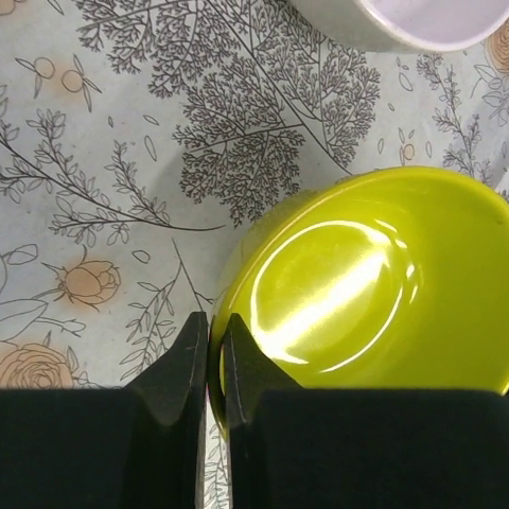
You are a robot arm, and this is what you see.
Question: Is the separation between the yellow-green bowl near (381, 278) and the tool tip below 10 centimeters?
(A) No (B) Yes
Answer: (B)

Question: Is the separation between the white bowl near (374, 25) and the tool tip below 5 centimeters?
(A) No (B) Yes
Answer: (A)

